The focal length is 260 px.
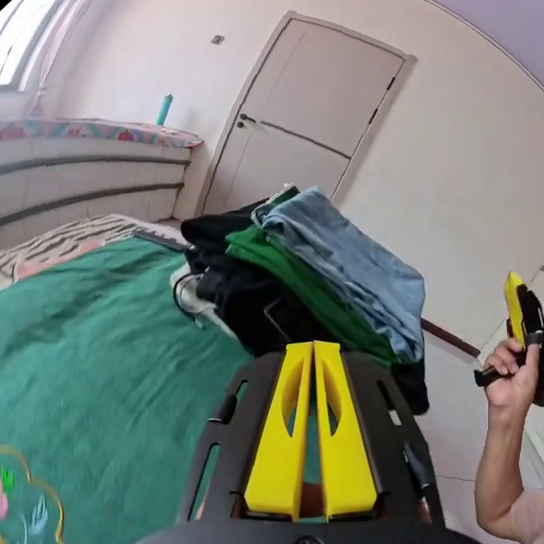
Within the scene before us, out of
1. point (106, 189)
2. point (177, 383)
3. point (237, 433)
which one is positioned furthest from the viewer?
point (106, 189)

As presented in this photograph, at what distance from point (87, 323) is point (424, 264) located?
93.48 inches

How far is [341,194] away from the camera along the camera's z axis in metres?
2.10

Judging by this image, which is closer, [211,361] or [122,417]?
[122,417]

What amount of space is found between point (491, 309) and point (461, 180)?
1304 millimetres

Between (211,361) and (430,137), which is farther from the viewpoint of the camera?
(430,137)

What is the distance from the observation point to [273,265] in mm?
430

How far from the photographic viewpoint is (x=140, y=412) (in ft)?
1.02

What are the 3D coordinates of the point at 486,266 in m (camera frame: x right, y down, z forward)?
(1.938, -0.183, 1.914)

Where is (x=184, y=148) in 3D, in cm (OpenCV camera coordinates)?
(-74.2, -106.3, 210.4)

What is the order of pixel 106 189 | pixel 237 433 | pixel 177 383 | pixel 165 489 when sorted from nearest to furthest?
pixel 237 433 → pixel 165 489 → pixel 177 383 → pixel 106 189

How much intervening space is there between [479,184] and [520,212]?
0.50 m

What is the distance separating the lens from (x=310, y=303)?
1.368 feet

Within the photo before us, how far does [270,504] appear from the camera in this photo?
48 mm

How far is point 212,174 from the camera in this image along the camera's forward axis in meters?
2.26

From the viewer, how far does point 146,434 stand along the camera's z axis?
28.2 centimetres

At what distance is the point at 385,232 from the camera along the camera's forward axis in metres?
2.10

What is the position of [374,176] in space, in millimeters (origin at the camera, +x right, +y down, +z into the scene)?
(779, -802, 1986)

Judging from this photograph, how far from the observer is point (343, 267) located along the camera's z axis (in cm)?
46.6

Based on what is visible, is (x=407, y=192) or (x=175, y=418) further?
(x=407, y=192)

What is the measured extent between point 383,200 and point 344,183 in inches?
13.57

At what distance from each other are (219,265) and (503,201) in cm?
248.4

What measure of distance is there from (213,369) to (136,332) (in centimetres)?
16.4
